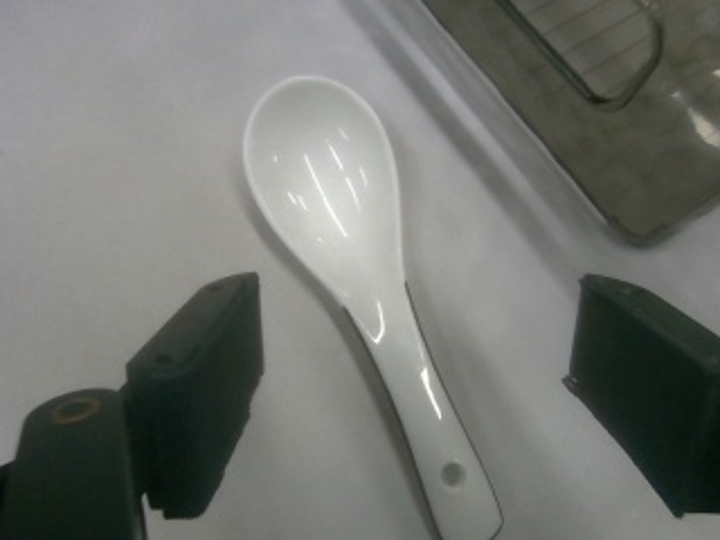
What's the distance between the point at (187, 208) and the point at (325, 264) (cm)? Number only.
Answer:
4.9
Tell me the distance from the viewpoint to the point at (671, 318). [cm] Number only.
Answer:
7.6
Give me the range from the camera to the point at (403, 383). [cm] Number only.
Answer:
13.6
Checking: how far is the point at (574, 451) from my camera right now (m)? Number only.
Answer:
0.132
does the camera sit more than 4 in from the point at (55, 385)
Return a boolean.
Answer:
True
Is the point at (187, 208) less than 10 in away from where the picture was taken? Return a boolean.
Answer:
True
